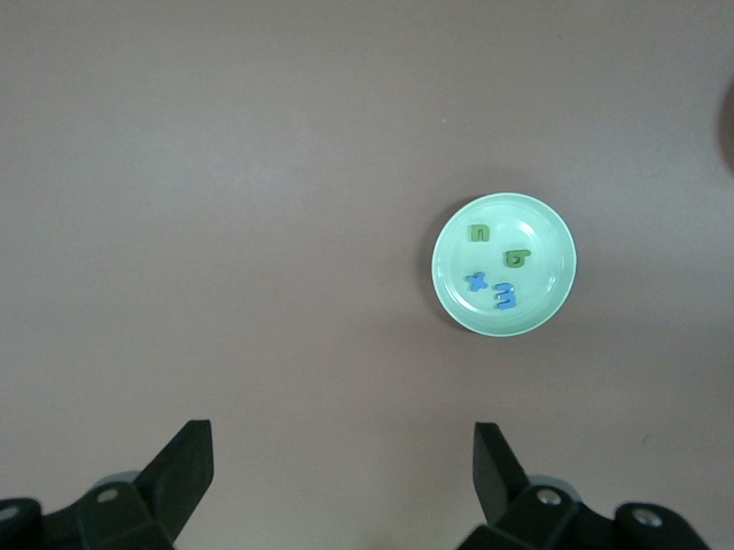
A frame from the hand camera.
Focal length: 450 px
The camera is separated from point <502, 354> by 0.660 m.
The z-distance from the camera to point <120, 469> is 0.686 m.
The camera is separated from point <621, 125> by 0.610 m.
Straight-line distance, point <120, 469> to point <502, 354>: 0.614 m.
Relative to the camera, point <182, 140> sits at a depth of 0.611 m.
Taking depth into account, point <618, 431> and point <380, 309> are 0.415 m apart.
